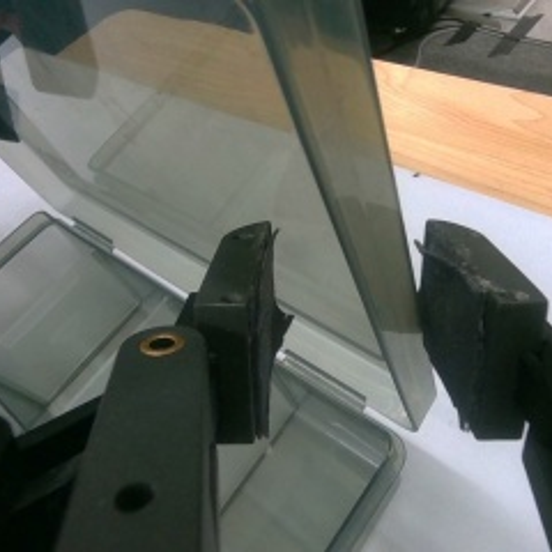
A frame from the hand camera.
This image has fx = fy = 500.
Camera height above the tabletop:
7 inches
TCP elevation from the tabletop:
3 inches
